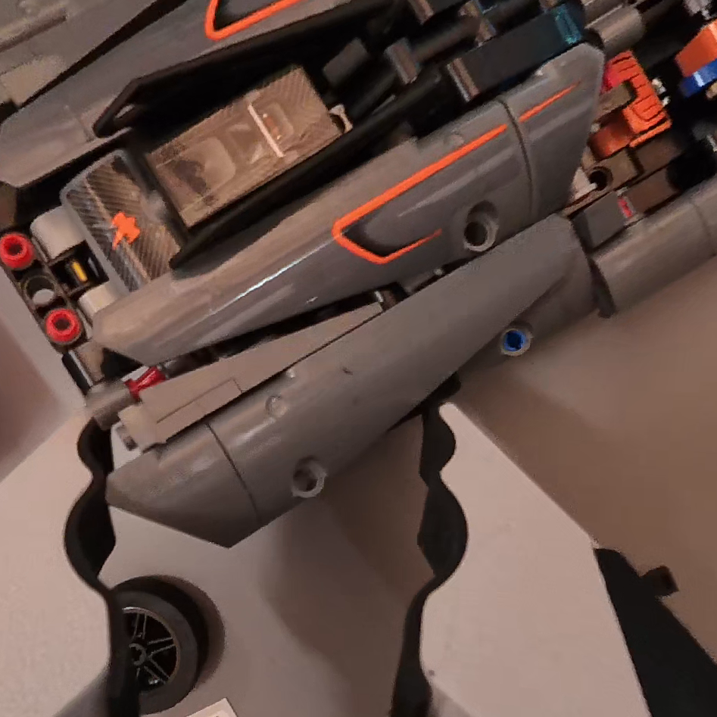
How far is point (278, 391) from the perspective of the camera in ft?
0.372

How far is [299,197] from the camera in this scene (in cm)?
11.7

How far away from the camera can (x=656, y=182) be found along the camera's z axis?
16.5 cm

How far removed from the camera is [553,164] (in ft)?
0.422

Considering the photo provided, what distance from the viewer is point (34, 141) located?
111 mm

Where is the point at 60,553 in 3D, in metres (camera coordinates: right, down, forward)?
(-0.043, 0.028, 0.079)

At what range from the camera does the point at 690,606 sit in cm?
19.3

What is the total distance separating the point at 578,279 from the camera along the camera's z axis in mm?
147

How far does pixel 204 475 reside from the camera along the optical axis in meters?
0.109

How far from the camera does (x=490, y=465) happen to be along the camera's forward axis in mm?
110

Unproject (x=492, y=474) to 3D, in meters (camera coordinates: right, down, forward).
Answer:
(0.022, 0.021, 0.107)
